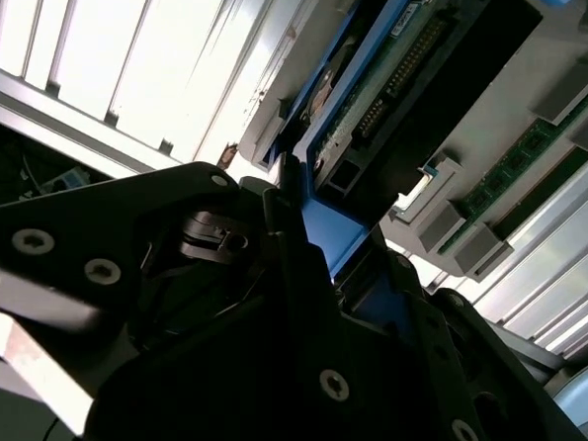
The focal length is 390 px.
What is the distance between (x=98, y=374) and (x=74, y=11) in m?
0.25

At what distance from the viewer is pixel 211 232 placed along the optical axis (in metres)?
0.11

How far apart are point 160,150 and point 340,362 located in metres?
0.24

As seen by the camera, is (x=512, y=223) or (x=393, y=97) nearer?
(x=393, y=97)

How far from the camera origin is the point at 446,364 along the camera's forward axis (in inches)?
3.27

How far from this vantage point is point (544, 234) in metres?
0.31

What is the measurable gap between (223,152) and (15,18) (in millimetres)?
147

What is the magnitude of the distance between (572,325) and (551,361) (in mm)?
46

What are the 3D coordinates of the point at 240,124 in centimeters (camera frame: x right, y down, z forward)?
(-3.6, -6.5, 26.5)

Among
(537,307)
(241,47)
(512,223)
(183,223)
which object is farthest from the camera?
(537,307)

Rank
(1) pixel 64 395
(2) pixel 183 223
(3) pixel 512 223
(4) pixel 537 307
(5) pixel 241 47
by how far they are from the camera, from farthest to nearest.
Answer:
(4) pixel 537 307 > (3) pixel 512 223 > (5) pixel 241 47 > (2) pixel 183 223 > (1) pixel 64 395

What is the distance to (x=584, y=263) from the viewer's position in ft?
1.05

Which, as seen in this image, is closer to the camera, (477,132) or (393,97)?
(393,97)

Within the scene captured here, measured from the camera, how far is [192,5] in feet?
0.75

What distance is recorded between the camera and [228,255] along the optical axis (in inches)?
4.26

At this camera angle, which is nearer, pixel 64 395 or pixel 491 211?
pixel 64 395

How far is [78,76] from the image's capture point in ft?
0.81

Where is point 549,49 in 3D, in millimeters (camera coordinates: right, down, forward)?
(151, -101, 232)

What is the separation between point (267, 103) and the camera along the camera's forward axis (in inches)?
9.82

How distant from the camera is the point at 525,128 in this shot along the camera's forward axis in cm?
25.4

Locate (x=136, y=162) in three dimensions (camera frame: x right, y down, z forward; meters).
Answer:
(-0.112, -0.041, 0.277)

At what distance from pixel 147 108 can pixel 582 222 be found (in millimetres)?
331

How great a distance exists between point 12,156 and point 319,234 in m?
1.33
